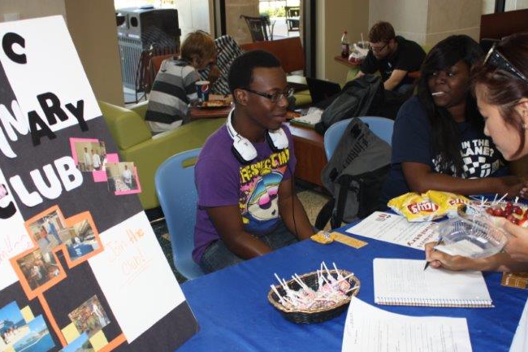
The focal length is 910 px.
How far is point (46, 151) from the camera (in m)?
1.702
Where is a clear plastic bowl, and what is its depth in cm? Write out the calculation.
Location: (471, 236)
Endpoints: (439, 232), (506, 240)
Span in the image = sqrt((506 - 439)^2 + (240 - 232)^2) = 67 px
Physical span: about 16.2 cm
Depth = focal length * physical span / span in the image = 910 * 16.2 / 67 = 220.0 cm
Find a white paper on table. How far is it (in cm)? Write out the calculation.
Location: (406, 341)
Endpoints: (344, 331), (471, 350)
Span in the image = sqrt((471 - 344)^2 + (350 - 331)^2) = 128 px
Physical span: about 27.0 cm
Depth = focal length * physical span / span in the image = 910 * 27.0 / 128 = 192.0 cm
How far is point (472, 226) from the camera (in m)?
2.197
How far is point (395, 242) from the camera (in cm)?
233.9
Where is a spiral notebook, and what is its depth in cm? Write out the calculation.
Location: (426, 285)
Endpoints: (373, 278), (489, 293)
Span in the image = sqrt((489 - 373)^2 + (293 - 278)^2) = 117 px
Physical span: about 27.2 cm
Depth = focal length * physical span / span in the image = 910 * 27.2 / 117 = 211.6 cm
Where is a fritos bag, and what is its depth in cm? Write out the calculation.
Location: (426, 205)
Endpoints: (390, 207), (469, 201)
Span in the image = sqrt((469 - 390)^2 + (207 - 201)^2) = 79 px
Physical span: about 21.5 cm
Depth = focal length * physical span / span in the image = 910 * 21.5 / 79 = 247.7 cm
